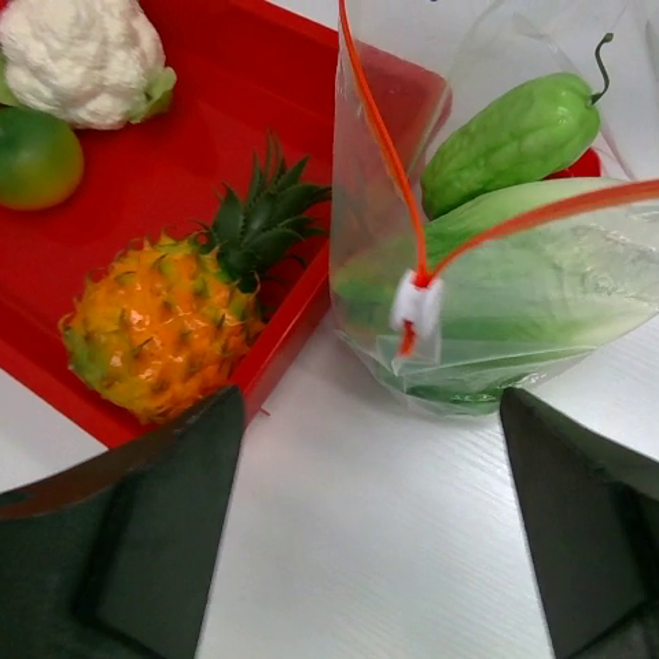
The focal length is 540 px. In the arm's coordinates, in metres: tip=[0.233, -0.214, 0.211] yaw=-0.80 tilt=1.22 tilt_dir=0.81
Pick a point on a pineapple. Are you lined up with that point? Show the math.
Pineapple: pixel (157, 332)
Going straight down, the gripper lands at: (410, 475)
Error right in the image ~ -0.126 m
Error up in the image ~ 0.061 m
Image right, in the arm's axes = (cos(yaw), sin(yaw)) = (cos(-0.80), sin(-0.80)) = (0.697, -0.717)
Image up, in the arm's axes = (-sin(yaw), cos(yaw)) = (0.717, 0.697)
Move = error right * image right + error up * image up = -0.126 * (0.697, -0.717) + 0.061 * (0.717, 0.697) = (-0.044, 0.133) m
Goal = tip + move = (0.233, -0.214) + (-0.044, 0.133) = (0.189, -0.081) m
Distance to move = sqrt((-0.044)**2 + 0.133**2) = 0.140 m
Lined up (within 0.02 m)? 0.140 >= 0.02, so no
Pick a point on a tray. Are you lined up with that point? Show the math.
Tray: pixel (254, 65)
Going straight down, the gripper lands at: (410, 475)
Error right in the image ~ -0.118 m
Error up in the image ~ 0.306 m
Image right, in the arm's axes = (cos(yaw), sin(yaw)) = (cos(-0.80), sin(-0.80)) = (0.697, -0.717)
Image up, in the arm's axes = (-sin(yaw), cos(yaw)) = (0.717, 0.697)
Move = error right * image right + error up * image up = -0.118 * (0.697, -0.717) + 0.306 * (0.717, 0.697) = (0.137, 0.298) m
Goal = tip + move = (0.233, -0.214) + (0.137, 0.298) = (0.370, 0.084) m
Distance to move = sqrt(0.137**2 + 0.298**2) = 0.328 m
Lined up (within 0.02 m)? 0.328 >= 0.02, so no
